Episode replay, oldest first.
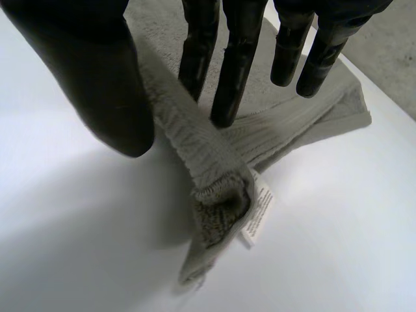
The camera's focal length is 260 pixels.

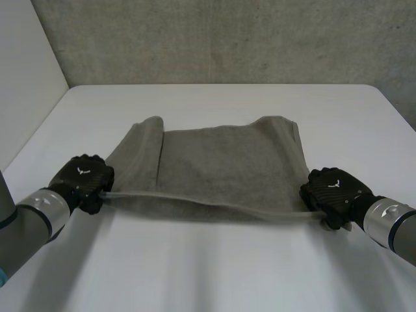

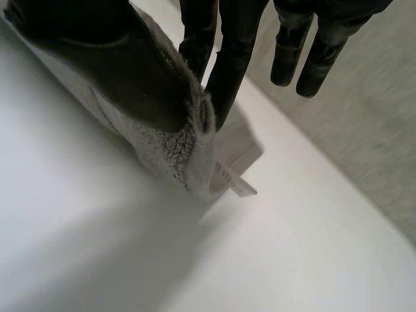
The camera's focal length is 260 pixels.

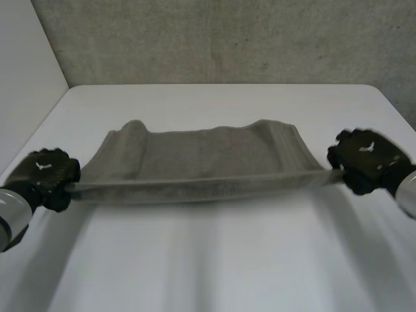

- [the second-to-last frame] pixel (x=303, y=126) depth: 68 centimetres
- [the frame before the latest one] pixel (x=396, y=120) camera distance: 56 centimetres
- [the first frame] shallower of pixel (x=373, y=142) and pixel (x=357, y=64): Pixel (x=373, y=142)
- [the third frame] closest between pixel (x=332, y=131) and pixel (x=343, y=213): Pixel (x=343, y=213)
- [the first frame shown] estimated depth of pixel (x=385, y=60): 57 centimetres
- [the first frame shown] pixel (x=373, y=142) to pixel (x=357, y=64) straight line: 25 centimetres
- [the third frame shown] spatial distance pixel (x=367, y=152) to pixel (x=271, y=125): 23 centimetres
